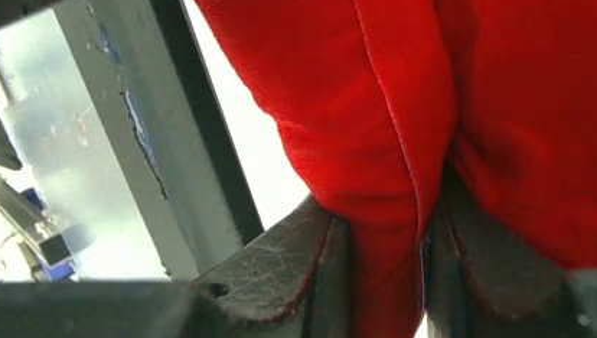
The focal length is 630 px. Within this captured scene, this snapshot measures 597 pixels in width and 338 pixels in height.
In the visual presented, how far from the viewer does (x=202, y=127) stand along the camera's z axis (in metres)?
0.278

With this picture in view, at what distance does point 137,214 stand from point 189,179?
0.410ft

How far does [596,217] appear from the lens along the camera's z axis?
98 mm

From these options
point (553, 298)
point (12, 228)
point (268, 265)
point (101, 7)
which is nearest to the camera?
point (553, 298)

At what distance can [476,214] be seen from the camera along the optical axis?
0.336 ft

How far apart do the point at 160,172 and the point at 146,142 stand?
0.017 meters

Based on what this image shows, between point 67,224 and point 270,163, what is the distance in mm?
539

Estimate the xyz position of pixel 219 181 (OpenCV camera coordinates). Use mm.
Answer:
(-33, 5, 287)

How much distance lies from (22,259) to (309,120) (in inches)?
39.91

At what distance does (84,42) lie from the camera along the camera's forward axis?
343mm

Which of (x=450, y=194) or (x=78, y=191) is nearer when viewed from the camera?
(x=450, y=194)

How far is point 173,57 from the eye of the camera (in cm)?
26.7

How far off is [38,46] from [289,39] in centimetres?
39.7

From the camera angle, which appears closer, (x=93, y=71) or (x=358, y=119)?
(x=358, y=119)

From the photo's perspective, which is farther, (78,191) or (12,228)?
(12,228)

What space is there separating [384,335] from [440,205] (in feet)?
0.090

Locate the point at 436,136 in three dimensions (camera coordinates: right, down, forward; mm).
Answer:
(23, -5, 102)

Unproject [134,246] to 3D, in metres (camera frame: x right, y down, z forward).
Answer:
(-0.114, 0.054, 0.482)

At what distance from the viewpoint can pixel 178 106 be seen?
0.932ft

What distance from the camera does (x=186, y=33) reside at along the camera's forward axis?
10.41 inches

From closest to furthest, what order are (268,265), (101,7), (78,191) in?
(268,265), (101,7), (78,191)

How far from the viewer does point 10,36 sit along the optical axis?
50.4 centimetres

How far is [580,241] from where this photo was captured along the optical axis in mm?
101
